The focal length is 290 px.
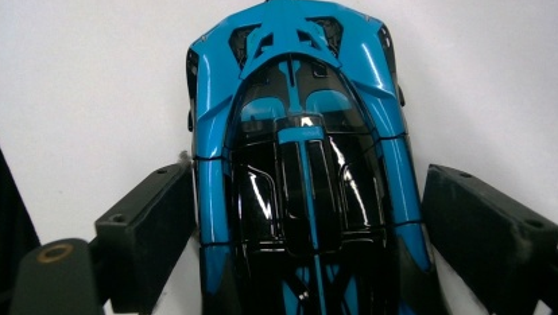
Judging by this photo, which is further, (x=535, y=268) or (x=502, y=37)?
(x=502, y=37)

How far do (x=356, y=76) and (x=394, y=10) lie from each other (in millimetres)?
64

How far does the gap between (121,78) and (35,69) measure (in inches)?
1.55

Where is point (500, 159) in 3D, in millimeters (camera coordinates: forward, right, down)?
(112, 85, 1)

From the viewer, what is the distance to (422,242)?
0.073m

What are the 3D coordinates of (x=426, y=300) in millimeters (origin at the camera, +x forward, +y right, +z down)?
(69, 35, 34)

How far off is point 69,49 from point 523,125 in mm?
188

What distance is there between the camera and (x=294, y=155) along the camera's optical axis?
72mm

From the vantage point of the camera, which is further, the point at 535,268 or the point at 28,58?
the point at 28,58

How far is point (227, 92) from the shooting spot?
8.0 cm

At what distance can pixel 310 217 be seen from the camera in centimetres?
7.1

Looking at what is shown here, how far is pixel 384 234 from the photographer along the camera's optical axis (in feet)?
0.237

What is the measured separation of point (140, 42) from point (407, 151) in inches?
4.50

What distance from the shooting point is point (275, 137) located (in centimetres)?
7.4

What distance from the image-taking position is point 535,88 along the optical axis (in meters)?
0.112

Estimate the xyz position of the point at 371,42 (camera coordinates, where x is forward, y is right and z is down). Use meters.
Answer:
(0.087, 0.027, -0.034)

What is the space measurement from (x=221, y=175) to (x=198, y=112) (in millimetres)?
18

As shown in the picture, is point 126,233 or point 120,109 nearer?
point 126,233

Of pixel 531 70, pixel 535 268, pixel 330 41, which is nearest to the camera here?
pixel 535 268

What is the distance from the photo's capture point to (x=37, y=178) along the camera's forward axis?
11.3 cm

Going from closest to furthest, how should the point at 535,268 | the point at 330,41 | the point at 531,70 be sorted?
the point at 535,268, the point at 330,41, the point at 531,70

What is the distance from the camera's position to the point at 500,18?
4.61 inches
